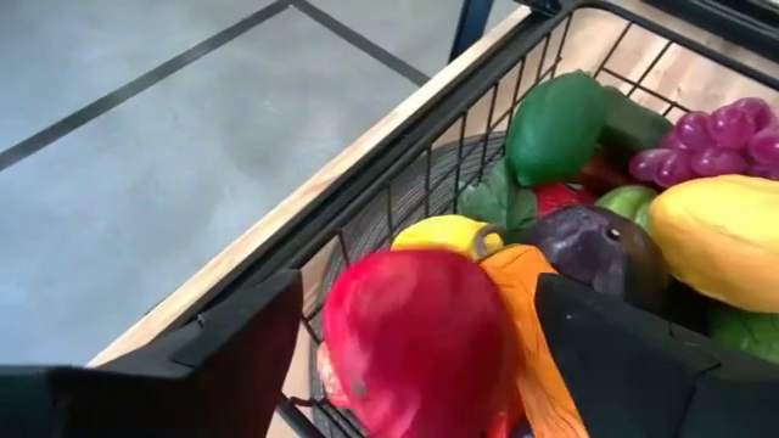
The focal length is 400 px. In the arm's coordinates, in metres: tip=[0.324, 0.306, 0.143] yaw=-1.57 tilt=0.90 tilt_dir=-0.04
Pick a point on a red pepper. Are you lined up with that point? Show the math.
Red pepper: pixel (420, 344)
Going straight down, the gripper lands at: (425, 300)
Error right in the image ≈ -0.002 m
Error up in the image ≈ -0.013 m
Image right, in the arm's axes = (cos(yaw), sin(yaw)) = (cos(-1.57), sin(-1.57)) = (0.001, -1.000)
Image up, in the arm's axes = (-sin(yaw), cos(yaw)) = (1.000, 0.001)
Move = error right · image right + error up · image up = -0.002 · (0.001, -1.000) + (-0.013) · (1.000, 0.001) = (-0.013, 0.002) m
Goal = tip + move = (0.324, 0.306) + (-0.013, 0.002) = (0.311, 0.308) m
Distance to move = √((-0.013)² + 0.002²) = 0.013 m
Lined up (within 0.02 m)? 0.013 < 0.02, so yes
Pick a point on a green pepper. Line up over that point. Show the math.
Green pepper: pixel (559, 122)
Going straight down, the gripper lands at: (425, 300)
Error right in the image ≈ 0.085 m
Error up in the image ≈ 0.122 m
Image right, in the arm's axes = (cos(yaw), sin(yaw)) = (cos(-1.57), sin(-1.57)) = (0.001, -1.000)
Image up, in the arm's axes = (-sin(yaw), cos(yaw)) = (1.000, 0.001)
Move = error right · image right + error up · image up = 0.085 · (0.001, -1.000) + 0.122 · (1.000, 0.001) = (0.122, -0.085) m
Goal = tip + move = (0.324, 0.306) + (0.122, -0.085) = (0.446, 0.221) m
Distance to move = √(0.122² + (-0.085)²) = 0.149 m
Lined up before moving (within 0.02 m)? 0.149 ≥ 0.02, so no
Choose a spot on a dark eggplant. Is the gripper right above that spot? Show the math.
Dark eggplant: pixel (597, 245)
Going straight down, the gripper lands at: (425, 300)
Error right in the image ≈ 0.081 m
Error up in the image ≈ 0.040 m
Image right, in the arm's axes = (cos(yaw), sin(yaw)) = (cos(-1.57), sin(-1.57)) = (0.001, -1.000)
Image up, in the arm's axes = (-sin(yaw), cos(yaw)) = (1.000, 0.001)
Move = error right · image right + error up · image up = 0.081 · (0.001, -1.000) + 0.040 · (1.000, 0.001) = (0.040, -0.081) m
Goal = tip + move = (0.324, 0.306) + (0.040, -0.081) = (0.364, 0.225) m
Distance to move = √(0.040² + (-0.081)²) = 0.090 m
Lined up (within 0.02 m)? 0.090 ≥ 0.02, so no
